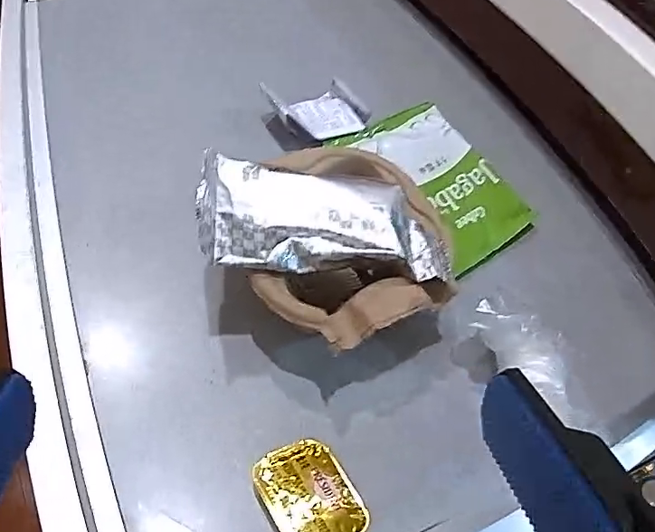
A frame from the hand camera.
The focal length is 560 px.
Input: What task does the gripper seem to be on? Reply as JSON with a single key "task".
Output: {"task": "picking up or sorting packaging and wrappers on a surface"}
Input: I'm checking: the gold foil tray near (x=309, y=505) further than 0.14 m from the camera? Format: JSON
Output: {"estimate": true}
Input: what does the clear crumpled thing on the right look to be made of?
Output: It looks like thin transparent plastic film.
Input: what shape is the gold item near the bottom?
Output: rectangle with rounded corners
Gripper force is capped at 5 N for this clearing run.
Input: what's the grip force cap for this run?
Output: 5 N
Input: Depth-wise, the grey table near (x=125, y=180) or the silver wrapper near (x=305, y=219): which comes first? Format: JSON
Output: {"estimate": "silver wrapper"}
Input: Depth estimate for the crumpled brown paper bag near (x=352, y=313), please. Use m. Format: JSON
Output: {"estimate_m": 0.242}
